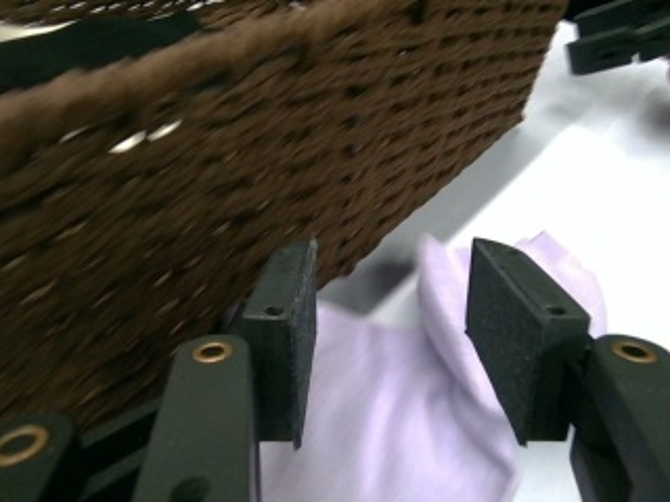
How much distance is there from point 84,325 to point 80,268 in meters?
0.018

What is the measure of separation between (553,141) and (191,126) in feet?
0.884

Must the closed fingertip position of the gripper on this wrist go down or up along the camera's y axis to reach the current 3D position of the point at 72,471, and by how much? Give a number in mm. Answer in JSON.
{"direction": "down", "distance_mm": 21}

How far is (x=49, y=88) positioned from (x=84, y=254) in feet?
0.120

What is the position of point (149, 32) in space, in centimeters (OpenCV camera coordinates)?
(-11.1, -13.1, 27.2)

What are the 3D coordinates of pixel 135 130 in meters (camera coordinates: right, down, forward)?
(-0.040, -0.024, 0.092)

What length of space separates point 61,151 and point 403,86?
0.115 meters

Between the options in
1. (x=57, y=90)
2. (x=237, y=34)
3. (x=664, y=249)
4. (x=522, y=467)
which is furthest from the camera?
(x=664, y=249)

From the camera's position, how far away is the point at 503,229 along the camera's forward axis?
24.0 cm

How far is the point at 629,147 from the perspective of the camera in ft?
0.995

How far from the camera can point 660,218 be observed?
25.7 cm

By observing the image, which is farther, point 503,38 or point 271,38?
point 503,38

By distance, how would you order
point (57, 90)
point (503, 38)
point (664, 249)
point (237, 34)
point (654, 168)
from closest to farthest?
1. point (57, 90)
2. point (237, 34)
3. point (503, 38)
4. point (664, 249)
5. point (654, 168)

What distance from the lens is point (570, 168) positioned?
281 mm

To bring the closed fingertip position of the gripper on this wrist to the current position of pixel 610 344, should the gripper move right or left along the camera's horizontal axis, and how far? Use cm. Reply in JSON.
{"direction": "right", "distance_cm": 2.9}

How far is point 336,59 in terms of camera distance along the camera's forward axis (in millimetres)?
126

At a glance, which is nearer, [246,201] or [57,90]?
[57,90]

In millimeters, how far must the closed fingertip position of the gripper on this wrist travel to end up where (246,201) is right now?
48

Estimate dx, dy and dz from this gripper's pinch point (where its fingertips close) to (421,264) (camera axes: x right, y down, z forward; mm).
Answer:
(24, -1, 81)

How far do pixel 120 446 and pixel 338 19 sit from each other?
10.7 cm

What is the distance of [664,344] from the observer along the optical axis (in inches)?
7.86

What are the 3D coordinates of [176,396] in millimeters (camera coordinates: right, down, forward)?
(-21, 19, 61)

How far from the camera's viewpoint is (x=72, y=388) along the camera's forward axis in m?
0.122

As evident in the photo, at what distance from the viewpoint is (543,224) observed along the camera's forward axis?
0.244 meters

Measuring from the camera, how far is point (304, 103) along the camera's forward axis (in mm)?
127

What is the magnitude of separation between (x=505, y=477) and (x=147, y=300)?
12.9 cm

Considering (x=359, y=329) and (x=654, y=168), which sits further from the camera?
(x=654, y=168)
